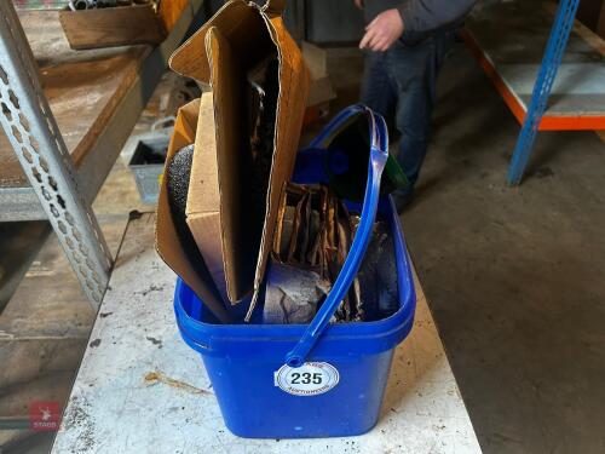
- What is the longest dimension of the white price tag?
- Approx. 2.9in.
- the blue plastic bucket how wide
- Approx. 10.7in.
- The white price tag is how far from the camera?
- Approx. 30.6in.
